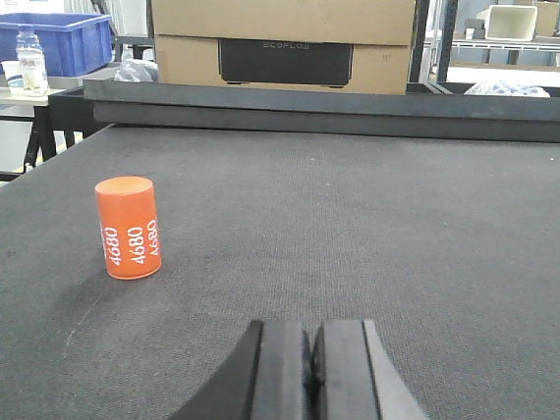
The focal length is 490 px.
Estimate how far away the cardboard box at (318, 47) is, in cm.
90.9
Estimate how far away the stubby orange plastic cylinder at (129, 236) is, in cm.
42.4
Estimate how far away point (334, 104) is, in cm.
90.6
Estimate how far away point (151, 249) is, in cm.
42.8
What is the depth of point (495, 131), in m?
0.925
